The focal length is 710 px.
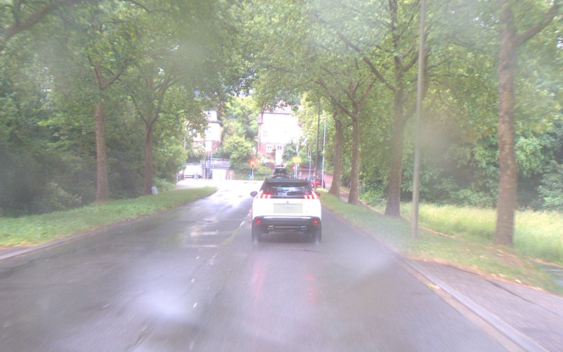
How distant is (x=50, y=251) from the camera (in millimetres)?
14666

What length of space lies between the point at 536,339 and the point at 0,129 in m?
27.0

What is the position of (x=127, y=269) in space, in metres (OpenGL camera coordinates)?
(-2.58, -1.49, -11.99)

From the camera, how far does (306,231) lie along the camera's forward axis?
16977mm

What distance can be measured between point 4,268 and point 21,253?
249 centimetres

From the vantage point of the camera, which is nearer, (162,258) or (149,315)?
(149,315)

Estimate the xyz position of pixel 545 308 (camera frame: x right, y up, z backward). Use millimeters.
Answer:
(3509, -1683, -9236)

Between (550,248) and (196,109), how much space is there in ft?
116

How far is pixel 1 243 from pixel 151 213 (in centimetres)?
1263

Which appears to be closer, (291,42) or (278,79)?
(291,42)

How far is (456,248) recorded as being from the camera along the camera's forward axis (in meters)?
14.9

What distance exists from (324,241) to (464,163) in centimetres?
4876

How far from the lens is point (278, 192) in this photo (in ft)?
55.6

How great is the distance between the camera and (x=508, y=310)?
28.1 feet

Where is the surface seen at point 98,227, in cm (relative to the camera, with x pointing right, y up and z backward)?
(-520, -140, -2033)

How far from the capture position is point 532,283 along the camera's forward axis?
13.4 m

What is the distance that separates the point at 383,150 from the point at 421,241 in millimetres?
43327

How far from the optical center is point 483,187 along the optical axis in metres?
67.5

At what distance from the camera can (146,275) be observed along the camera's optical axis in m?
11.4

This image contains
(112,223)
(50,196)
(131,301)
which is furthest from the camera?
(50,196)

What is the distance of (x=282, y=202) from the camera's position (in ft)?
55.1

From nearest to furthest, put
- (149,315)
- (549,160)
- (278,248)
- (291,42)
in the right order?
(149,315) → (278,248) → (291,42) → (549,160)

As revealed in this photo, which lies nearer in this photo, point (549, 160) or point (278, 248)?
point (278, 248)
